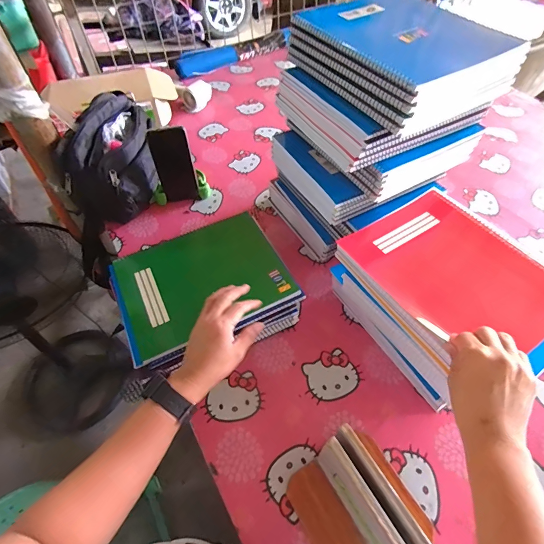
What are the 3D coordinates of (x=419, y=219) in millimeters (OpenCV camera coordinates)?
(221, -78, 526)

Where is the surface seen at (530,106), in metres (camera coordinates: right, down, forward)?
(0.745, -0.477, 1.011)

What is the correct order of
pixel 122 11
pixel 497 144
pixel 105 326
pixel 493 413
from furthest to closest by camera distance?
pixel 105 326
pixel 122 11
pixel 497 144
pixel 493 413

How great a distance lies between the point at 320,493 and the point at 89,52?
1.350 meters

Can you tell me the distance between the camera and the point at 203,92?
3.363 feet

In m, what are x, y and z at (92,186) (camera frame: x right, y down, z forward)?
(-0.338, -0.162, 0.661)

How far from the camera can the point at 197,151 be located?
0.889m

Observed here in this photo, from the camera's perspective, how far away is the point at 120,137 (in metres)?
0.691

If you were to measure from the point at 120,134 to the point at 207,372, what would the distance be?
0.524m

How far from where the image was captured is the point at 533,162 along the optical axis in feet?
2.817

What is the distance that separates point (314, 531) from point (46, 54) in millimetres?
1299

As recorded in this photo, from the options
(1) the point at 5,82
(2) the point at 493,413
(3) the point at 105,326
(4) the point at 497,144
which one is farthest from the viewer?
(3) the point at 105,326

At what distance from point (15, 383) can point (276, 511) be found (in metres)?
1.440

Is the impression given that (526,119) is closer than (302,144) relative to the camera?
No

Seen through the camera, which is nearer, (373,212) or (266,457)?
(266,457)

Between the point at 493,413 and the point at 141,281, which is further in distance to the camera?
the point at 141,281

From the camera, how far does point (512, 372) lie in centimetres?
31.9

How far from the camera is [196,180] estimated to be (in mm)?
758

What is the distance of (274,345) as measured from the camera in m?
0.576

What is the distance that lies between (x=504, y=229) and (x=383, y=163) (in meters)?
0.405

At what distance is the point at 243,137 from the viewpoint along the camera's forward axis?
3.069 ft

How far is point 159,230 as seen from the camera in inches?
28.96

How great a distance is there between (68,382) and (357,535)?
4.141ft
